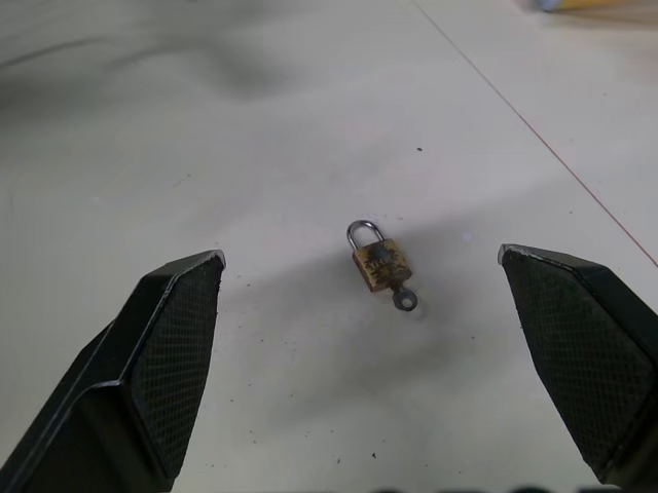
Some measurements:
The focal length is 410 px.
what's the real distance the spot at 306,359 to the spot at 399,404
In meters, please. Digits only.
0.045
how about the spot at 544,289, is it farther than 0.13 meters from the camera
Answer yes or no.
no
I'm wondering how far the spot at 410,326 is from the spot at 551,303. In meters, please. Digits only.
0.116
How far does the camera sit from the spot at 604,198? In meters, please. Digits only.
0.252
How far would I have to move to get from the spot at 604,198 to the spot at 544,289 in a straight line? In meters, please. Digits only.
0.217
I'm checking: the spot at 306,359 further than 0.4 meters from the camera? Answer yes or no.
no
What depth does the camera see the spot at 410,326 at? In meters, please. Digits only.
0.193
